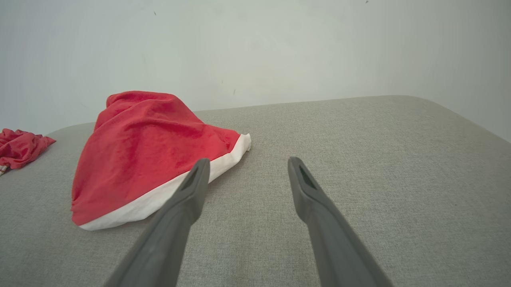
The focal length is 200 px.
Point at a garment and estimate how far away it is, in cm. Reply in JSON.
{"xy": [149, 140], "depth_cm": 21.4}
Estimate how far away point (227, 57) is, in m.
0.586
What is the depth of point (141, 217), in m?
0.202
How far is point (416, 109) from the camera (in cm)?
36.9
